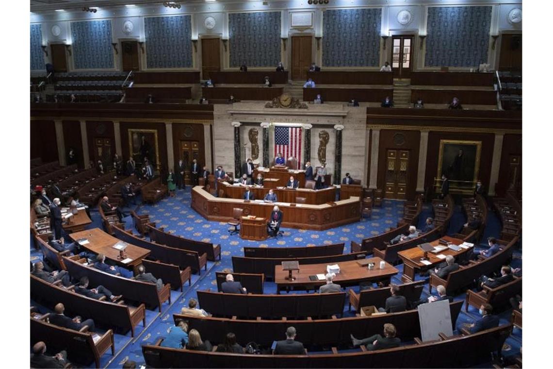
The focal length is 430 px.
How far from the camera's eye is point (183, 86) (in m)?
21.1

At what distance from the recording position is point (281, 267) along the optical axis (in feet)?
29.7

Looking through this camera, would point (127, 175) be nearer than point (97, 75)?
Yes

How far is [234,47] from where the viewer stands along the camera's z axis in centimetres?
2195

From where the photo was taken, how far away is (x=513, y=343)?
7.34m

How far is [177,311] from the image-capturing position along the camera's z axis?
28.2 feet

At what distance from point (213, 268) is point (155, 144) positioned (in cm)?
1055

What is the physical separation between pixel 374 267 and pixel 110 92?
18295 millimetres

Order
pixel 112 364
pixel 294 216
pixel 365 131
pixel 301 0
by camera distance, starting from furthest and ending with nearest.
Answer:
1. pixel 301 0
2. pixel 365 131
3. pixel 294 216
4. pixel 112 364

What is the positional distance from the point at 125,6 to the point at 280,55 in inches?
345

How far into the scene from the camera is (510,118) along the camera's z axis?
15508 millimetres

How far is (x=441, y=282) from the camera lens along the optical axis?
8.88 metres

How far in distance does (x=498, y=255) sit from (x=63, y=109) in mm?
19113

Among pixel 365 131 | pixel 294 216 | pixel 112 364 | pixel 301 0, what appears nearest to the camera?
pixel 112 364

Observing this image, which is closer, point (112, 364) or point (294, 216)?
point (112, 364)

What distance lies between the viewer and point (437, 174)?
16.8m

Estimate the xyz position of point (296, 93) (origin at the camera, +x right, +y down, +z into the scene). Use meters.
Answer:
(0.90, -4.17, 19.83)

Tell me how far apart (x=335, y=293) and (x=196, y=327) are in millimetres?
2446

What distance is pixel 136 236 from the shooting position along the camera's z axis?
11.6 meters

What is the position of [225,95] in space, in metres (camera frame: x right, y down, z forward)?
(-2.23, -3.90, 19.03)

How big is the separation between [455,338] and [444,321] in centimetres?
75

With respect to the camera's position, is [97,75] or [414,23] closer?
[414,23]

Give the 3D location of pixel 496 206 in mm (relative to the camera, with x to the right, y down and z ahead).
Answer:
(7359, 721, 14422)
